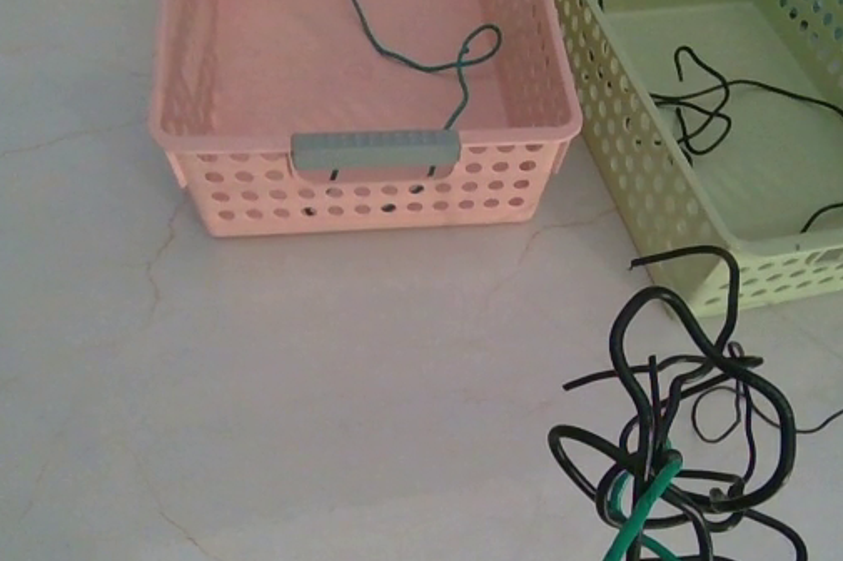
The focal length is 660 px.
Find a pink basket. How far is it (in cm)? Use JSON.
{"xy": [269, 69], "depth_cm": 43.4}
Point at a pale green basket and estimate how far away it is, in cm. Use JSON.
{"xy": [837, 30], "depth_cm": 45.4}
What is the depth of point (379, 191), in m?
0.346
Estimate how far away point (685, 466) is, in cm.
33.5
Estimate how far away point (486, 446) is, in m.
0.331
